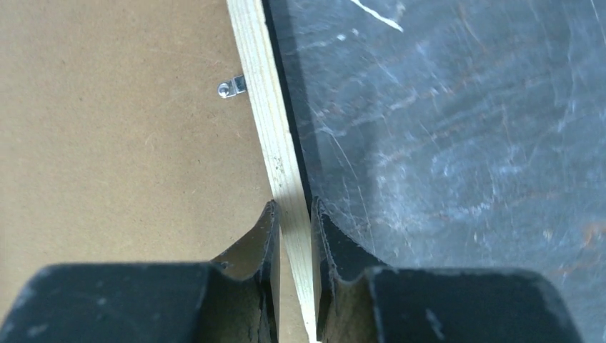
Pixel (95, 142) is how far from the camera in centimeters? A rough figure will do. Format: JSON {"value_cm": 18}
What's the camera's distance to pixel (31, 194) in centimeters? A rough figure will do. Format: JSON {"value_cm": 19}
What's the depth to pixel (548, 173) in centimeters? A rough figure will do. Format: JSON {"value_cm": 14}
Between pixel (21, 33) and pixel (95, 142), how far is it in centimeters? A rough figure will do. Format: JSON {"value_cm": 7}
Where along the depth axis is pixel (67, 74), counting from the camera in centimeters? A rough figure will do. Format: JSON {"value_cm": 17}
